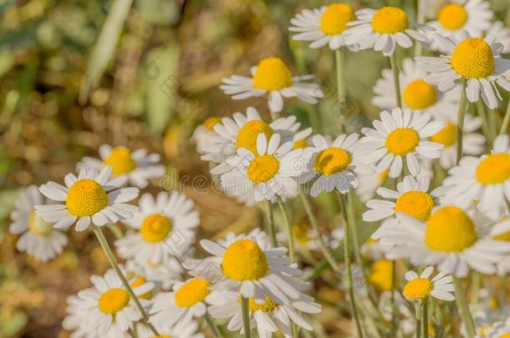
Determine whether the yellow disc floret seen at (450, 230) or the daisy flower seen at (88, 199) is closer to the camera. Use a full sentence.
Of the yellow disc floret seen at (450, 230) and the daisy flower seen at (88, 199), the lower depth value goes to the yellow disc floret.
What would the daisy flower seen at (88, 199) measure tip to tip (cm)? Use a full sentence.
Taking its longest dimension, the daisy flower seen at (88, 199) measures about 2.2 cm.
If I'm looking through this camera, how far away is the thin stem seen at (121, 275) (cm)? Use a full sentence.
The distance between the lens and the thin stem seen at (121, 275) is 22.4 cm.
Grasp planning: width of the thin stem seen at (121, 275) (cm)? Use a full sentence.
The breadth of the thin stem seen at (121, 275) is about 0.1 cm.
